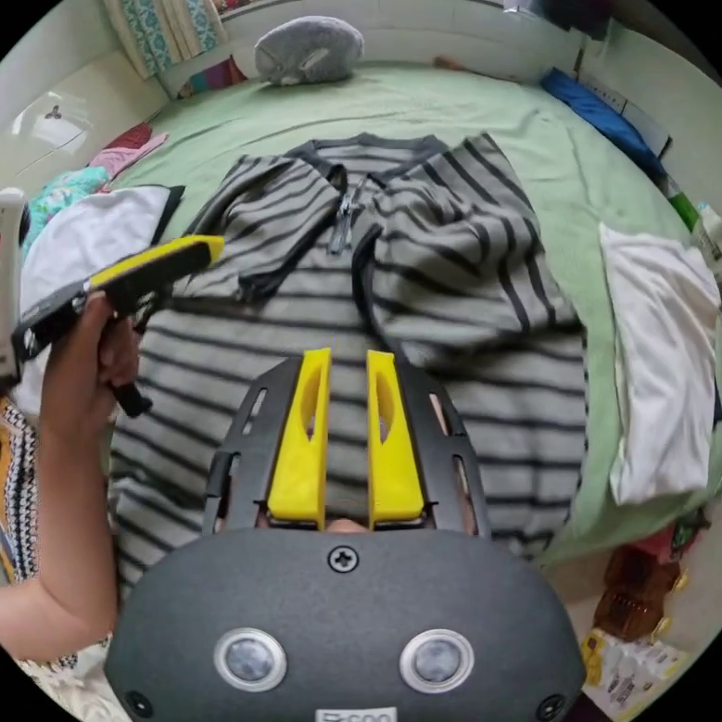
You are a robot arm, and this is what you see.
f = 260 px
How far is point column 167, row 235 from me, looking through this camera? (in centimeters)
35.5 cm

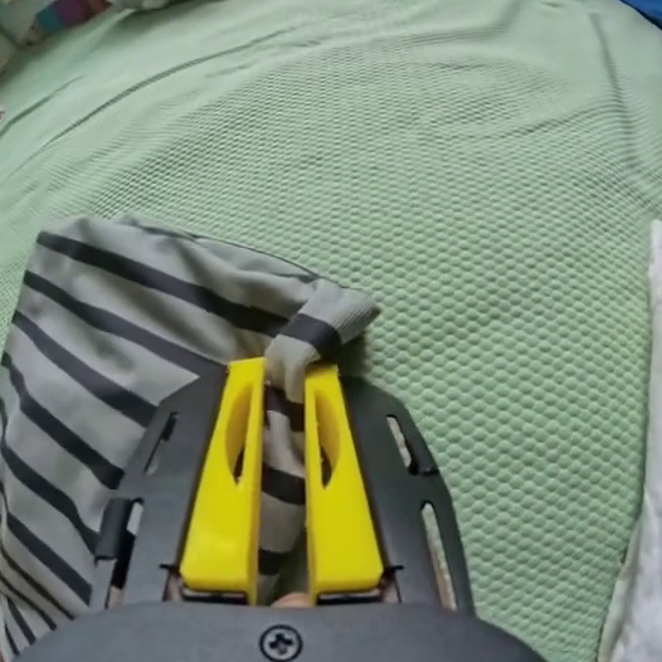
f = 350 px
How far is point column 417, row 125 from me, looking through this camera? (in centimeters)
27.3 cm

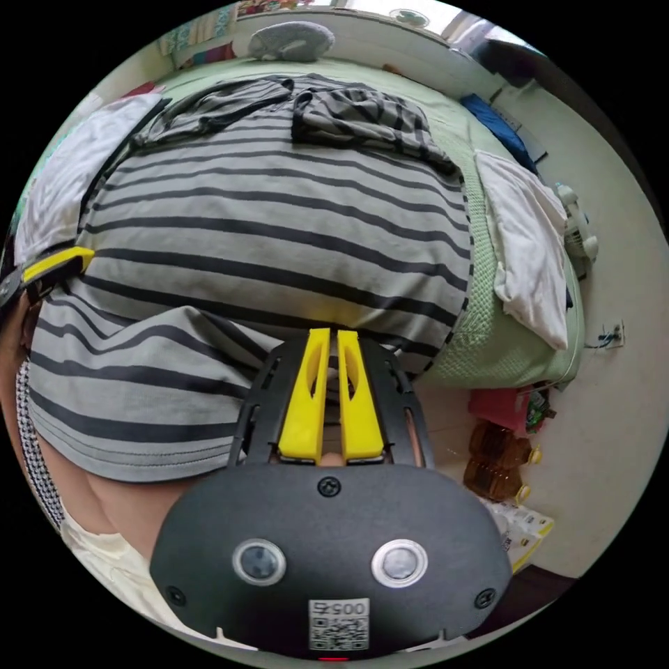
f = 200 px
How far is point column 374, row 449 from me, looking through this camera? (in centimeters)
6.1 cm

